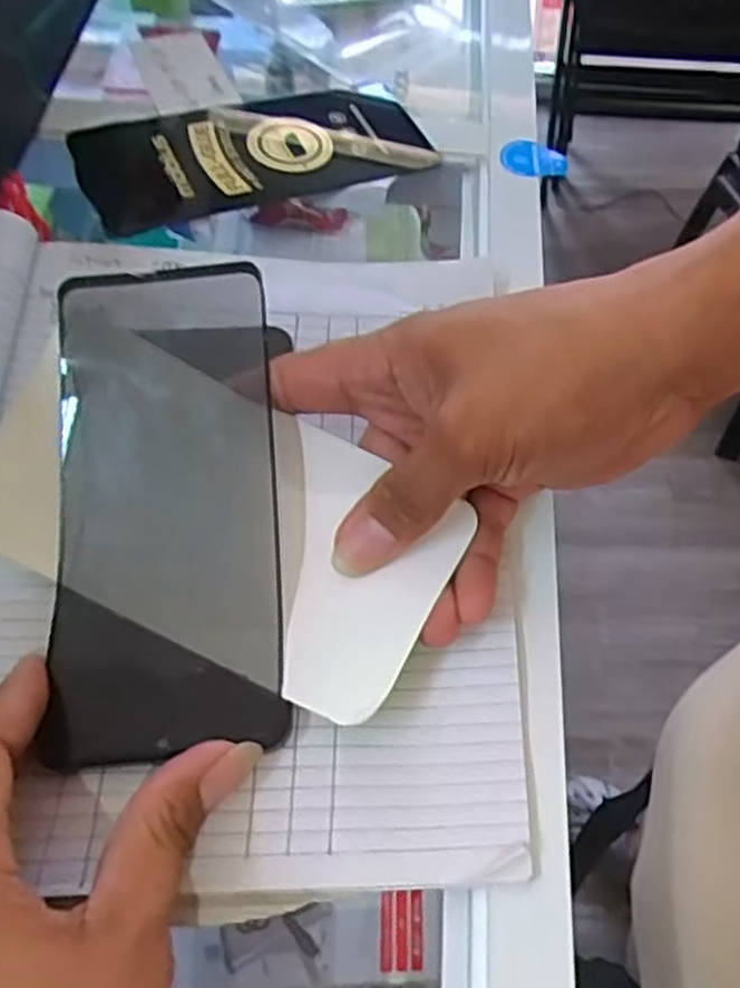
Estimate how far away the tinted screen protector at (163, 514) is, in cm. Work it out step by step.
Opposite edges: (128, 274), (160, 761)
True span ≈ 16.1 cm
Apparent span = √((160 - 128)² + (761 - 274)²) = 488 px
Focal length ≈ 820 px
Distance from the camera = focal length · true span / apparent span = 820 · 16.1 / 488 = 27.1 cm
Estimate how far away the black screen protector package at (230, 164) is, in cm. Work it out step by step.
Opposite edges: (79, 188), (410, 116)
True span ≈ 16.1 cm
Apparent span = √((410 - 79)² + (188 - 116)²) = 339 px
Distance from the camera = focal length · true span / apparent span = 820 · 16.1 / 339 = 38.9 cm
